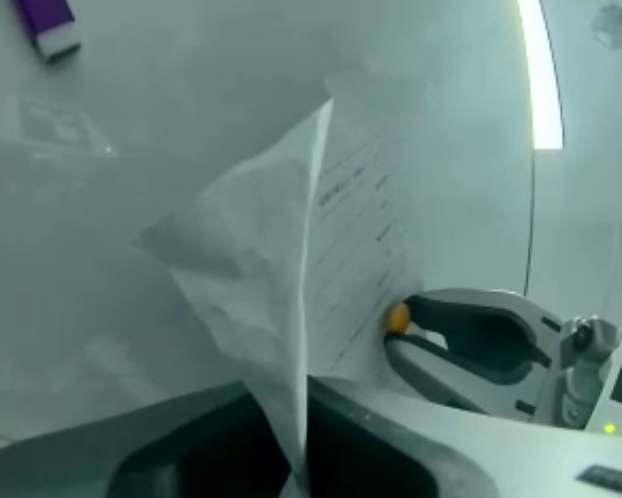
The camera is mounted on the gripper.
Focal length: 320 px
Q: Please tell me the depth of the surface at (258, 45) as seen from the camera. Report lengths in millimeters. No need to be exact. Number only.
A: 116
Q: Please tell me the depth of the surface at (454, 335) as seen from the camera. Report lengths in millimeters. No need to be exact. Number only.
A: 234
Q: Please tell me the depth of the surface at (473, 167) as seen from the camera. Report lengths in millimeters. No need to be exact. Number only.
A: 320
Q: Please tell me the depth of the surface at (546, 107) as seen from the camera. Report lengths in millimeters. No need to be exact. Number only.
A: 1424
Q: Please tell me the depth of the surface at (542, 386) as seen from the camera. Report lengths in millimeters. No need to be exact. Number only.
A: 171
